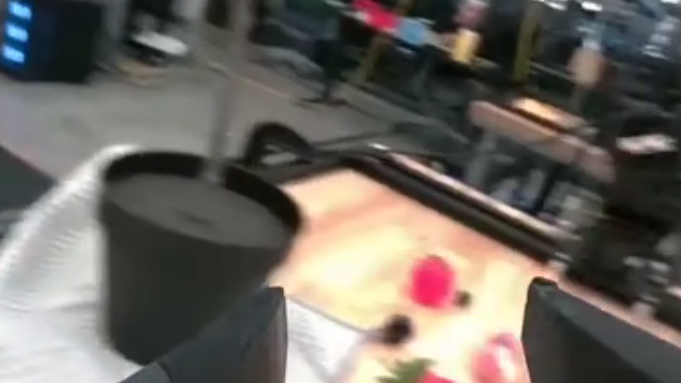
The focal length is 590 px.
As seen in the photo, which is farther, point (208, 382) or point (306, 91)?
point (306, 91)

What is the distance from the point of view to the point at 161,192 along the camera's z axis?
359mm

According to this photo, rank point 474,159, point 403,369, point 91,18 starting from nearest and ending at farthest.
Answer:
point 403,369, point 474,159, point 91,18

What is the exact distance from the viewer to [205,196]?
340 mm

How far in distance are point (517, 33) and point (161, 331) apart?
397.0cm

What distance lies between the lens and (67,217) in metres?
0.414

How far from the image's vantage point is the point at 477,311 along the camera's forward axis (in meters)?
0.551

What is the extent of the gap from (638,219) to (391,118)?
3834 mm

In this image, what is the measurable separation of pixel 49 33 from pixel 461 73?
248.7cm

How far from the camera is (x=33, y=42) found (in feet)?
9.760

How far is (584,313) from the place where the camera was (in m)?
0.089

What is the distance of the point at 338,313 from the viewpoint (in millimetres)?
465

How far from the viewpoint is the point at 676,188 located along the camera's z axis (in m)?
0.644

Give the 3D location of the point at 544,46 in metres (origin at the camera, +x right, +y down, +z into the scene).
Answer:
(1.328, -0.943, 3.804)

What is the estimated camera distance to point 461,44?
13.070ft

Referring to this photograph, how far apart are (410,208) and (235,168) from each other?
15.81 inches

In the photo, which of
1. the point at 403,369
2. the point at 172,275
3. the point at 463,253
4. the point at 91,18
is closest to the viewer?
the point at 172,275

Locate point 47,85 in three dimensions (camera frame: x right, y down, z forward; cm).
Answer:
(-154.1, -55.6, 310.2)

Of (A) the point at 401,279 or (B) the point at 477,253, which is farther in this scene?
(B) the point at 477,253

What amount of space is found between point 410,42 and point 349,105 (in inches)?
29.57

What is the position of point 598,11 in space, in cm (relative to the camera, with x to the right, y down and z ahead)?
(163.7, -113.7, 370.0)

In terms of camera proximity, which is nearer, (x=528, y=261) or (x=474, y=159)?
(x=528, y=261)

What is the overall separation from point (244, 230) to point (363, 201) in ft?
1.272
